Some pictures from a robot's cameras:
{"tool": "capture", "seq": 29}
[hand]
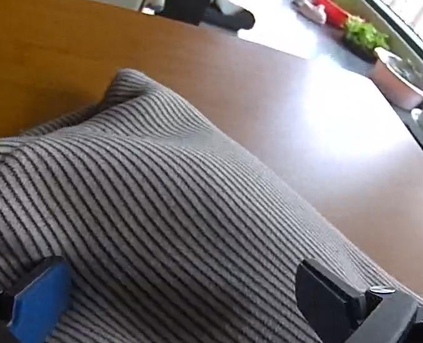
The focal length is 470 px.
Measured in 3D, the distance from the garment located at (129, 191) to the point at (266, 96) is 0.227 m.
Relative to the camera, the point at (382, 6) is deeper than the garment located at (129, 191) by 2.477 m.
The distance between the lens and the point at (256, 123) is 0.329 m.
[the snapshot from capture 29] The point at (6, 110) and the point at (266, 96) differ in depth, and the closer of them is the point at (6, 110).
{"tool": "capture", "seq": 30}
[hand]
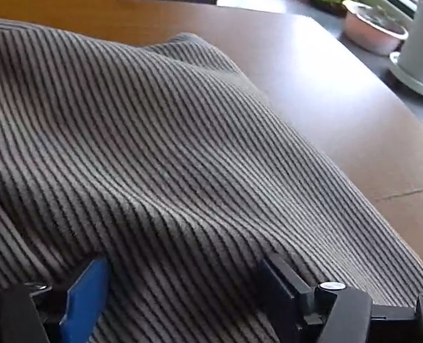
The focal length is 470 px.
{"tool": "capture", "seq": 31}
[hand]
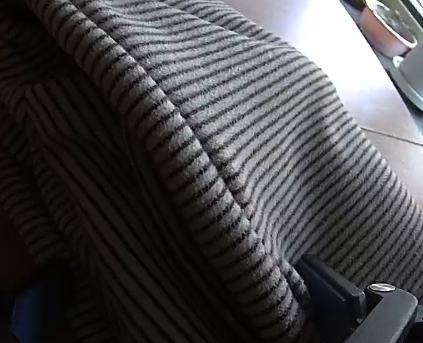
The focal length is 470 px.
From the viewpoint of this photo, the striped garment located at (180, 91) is 0.117 m away.
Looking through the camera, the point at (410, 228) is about 0.172 m away.
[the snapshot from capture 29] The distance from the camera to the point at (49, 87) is 0.255 m.
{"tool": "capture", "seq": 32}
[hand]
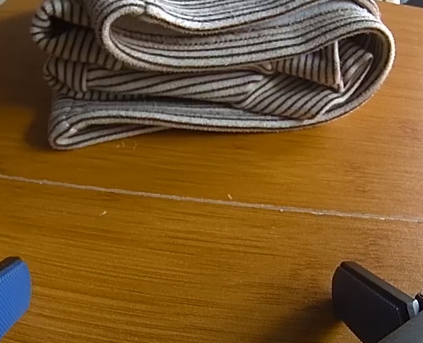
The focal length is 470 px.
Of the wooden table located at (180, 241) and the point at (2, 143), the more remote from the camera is the point at (2, 143).
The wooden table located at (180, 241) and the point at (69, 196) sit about 0.050 m from each other.
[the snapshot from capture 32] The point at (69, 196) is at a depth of 0.184 m.
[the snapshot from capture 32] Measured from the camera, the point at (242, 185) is 0.195 m away.
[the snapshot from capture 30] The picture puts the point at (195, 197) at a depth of 0.181 m.
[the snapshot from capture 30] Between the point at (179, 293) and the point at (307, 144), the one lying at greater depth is the point at (307, 144).
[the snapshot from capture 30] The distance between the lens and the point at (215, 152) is 0.203 m.
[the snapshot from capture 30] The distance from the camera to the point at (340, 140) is 0.326 m.
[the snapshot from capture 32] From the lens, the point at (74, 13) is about 0.186 m away.
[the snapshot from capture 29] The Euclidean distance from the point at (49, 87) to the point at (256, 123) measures 0.144 m.
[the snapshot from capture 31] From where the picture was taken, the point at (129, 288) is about 0.115 m away.
